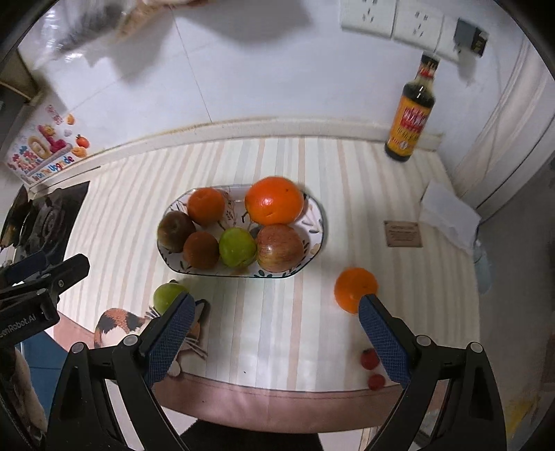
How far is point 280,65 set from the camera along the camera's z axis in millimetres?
290

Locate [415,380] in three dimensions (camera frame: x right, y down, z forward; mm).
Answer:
(45, 46, 46)

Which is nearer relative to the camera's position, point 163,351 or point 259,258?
point 163,351

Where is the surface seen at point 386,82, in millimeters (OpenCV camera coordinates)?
(207, -287, 287)

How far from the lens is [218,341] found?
28.6cm

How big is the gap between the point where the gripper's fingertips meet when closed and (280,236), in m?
0.147

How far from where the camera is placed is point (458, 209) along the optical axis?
30.6cm

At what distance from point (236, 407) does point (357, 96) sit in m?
0.579

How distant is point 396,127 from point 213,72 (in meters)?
0.362

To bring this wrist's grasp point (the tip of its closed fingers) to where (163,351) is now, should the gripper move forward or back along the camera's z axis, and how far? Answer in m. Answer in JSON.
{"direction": "back", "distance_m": 0.059}

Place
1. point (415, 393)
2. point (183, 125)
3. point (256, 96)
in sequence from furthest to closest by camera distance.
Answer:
1. point (183, 125)
2. point (256, 96)
3. point (415, 393)

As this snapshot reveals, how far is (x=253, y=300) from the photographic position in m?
0.308

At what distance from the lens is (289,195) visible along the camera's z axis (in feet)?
0.947

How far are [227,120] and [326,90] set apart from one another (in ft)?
0.721

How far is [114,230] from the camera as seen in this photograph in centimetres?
38.6

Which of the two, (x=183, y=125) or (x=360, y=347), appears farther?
(x=183, y=125)

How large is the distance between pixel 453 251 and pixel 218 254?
0.417 m

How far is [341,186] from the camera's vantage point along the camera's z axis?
37.5 centimetres

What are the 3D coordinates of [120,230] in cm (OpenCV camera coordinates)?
(-34.2, -1.2, 38.4)

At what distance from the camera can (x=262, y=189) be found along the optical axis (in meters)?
0.293

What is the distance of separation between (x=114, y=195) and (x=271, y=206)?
437 millimetres

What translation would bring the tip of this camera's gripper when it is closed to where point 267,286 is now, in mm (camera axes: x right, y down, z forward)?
(-14, 39, 185)

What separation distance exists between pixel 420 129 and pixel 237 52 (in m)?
0.358

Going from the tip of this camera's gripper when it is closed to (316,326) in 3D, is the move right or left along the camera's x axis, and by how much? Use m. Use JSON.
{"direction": "right", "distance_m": 0.057}

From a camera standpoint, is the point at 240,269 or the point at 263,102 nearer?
the point at 240,269

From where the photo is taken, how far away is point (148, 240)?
0.366 m

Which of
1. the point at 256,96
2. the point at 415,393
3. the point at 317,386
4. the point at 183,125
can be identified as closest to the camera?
the point at 415,393
